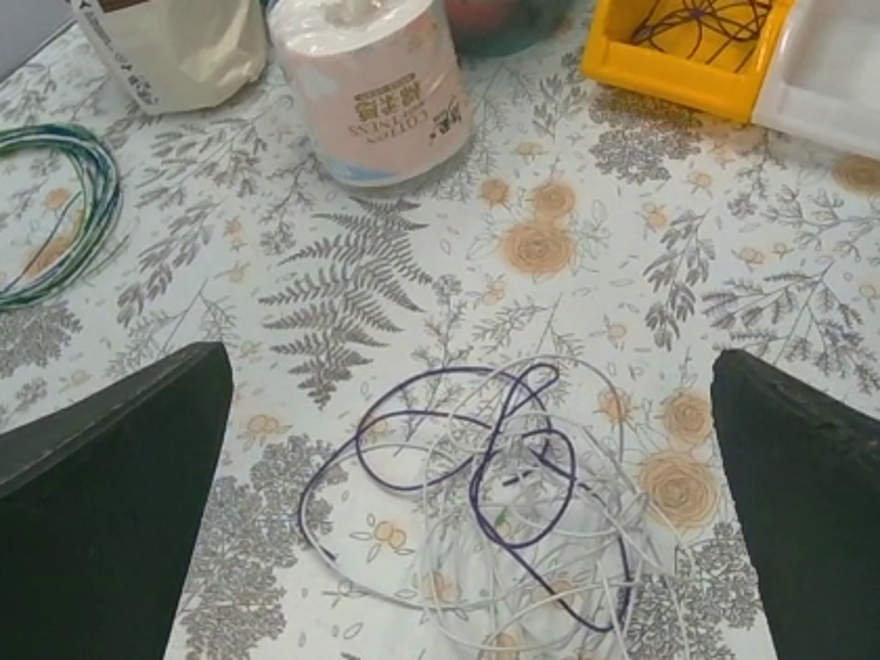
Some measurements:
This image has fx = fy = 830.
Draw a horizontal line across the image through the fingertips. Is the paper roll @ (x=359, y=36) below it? no
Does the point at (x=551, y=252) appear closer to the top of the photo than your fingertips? yes
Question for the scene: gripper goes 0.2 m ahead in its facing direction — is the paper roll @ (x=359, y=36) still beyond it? yes
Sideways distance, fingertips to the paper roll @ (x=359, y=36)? left by 68 mm
